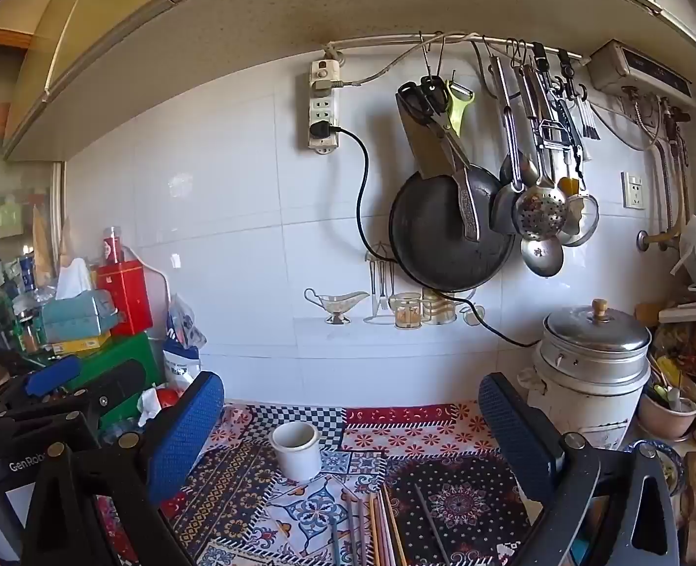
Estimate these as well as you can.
How far into the scene is pixel 222,517, counting from the camera? In mm, please. Answer in JSON.
Answer:
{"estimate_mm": 379}
How far into the scene is pixel 601,379, counting from the camera? In mm, please. Answer in JSON.
Answer:
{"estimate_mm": 323}
How far into the scene is pixel 300,121, counting from the camera? In mm, please. Answer in JSON.
Answer:
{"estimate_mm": 558}
How far into the scene is pixel 174,237, counting from the camera? In mm, please. Answer in JSON.
Answer:
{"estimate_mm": 652}
How far into the scene is pixel 357,154, counting from the camera? In mm, please. Answer in JSON.
Answer:
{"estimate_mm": 557}
